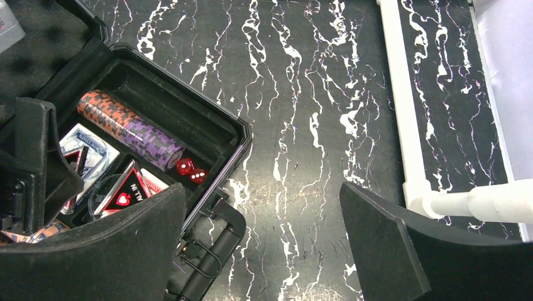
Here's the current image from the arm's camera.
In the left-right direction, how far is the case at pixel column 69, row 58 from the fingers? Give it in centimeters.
23.6 to the left
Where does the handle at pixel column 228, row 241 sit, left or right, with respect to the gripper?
left
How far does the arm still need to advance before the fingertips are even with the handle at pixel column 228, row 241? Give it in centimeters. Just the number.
4.8
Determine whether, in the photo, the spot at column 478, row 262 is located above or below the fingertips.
below
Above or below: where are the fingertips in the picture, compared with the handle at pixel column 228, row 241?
above
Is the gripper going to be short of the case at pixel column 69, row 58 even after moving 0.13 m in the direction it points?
yep
